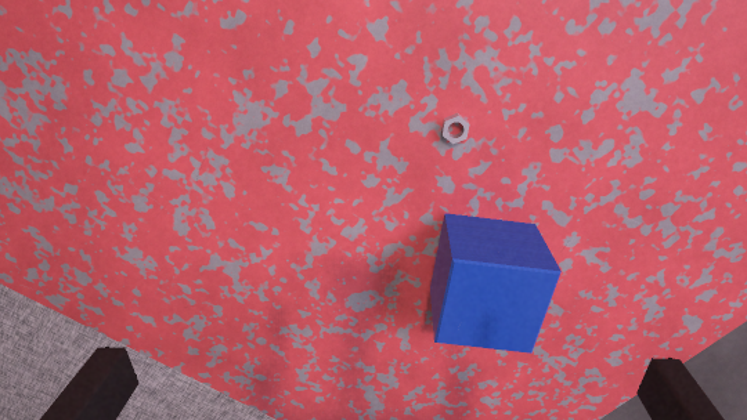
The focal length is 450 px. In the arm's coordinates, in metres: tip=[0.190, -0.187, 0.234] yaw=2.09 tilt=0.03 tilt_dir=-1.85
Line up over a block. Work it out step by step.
Block: pixel (491, 283)
Spot straight below the gripper: (399, 133)
Offset right in the picture ≈ 0.047 m
Offset up in the picture ≈ -0.059 m
Picture right, in the arm's axes = (cos(yaw), sin(yaw)) = (cos(2.09), sin(2.09)) = (-0.496, 0.868)
Picture up, in the arm's axes = (-sin(yaw), cos(yaw)) = (-0.868, -0.496)
Move = offset right × picture right + offset up × picture up = 0.047 × (-0.496, 0.868) + (-0.059) × (-0.868, -0.496) = (0.028, 0.070) m
New position = tip + move = (0.190, -0.187) + (0.028, 0.070) = (0.218, -0.117) m
Distance to move = √(0.028² + 0.070²) = 0.075 m
Lined up already (within 0.02 m)? 0.075 ≥ 0.02, so no
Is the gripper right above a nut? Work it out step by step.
Nut: pixel (461, 134)
Spot straight below the gripper: (399, 133)
Offset right in the picture ≈ 0.032 m
Offset up in the picture ≈ 0.001 m
Picture right, in the arm's axes = (cos(yaw), sin(yaw)) = (cos(2.09), sin(2.09)) = (-0.496, 0.868)
Picture up, in the arm's axes = (-sin(yaw), cos(yaw)) = (-0.868, -0.496)
Move = offset right × picture right + offset up × picture up = 0.032 × (-0.496, 0.868) + 0.001 × (-0.868, -0.496) = (-0.017, 0.027) m
New position = tip + move = (0.190, -0.187) + (-0.017, 0.027) = (0.173, -0.160) m
Distance to move = √((-0.017)² + 0.027²) = 0.032 m
Lined up (within 0.02 m)? 0.032 ≥ 0.02, so no
